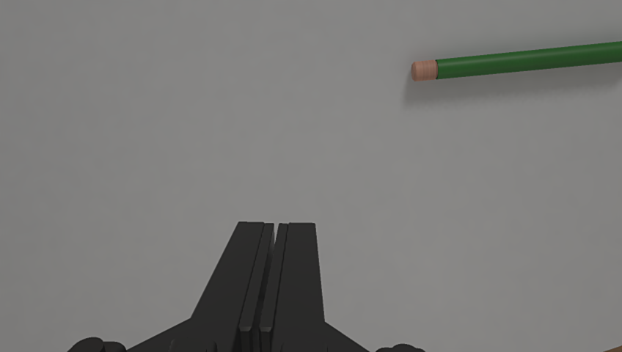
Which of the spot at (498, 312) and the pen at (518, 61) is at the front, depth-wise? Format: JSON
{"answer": "pen at (518, 61)"}

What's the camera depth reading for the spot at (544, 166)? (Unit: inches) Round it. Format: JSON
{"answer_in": 9}

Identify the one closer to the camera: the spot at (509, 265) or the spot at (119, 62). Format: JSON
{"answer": "spot at (119, 62)"}

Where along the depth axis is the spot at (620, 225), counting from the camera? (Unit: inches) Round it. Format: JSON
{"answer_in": 9}

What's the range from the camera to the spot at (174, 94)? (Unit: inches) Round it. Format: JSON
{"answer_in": 8}

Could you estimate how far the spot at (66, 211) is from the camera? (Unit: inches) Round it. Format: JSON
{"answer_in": 10}

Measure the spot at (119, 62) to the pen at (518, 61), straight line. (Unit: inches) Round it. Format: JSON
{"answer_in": 7}

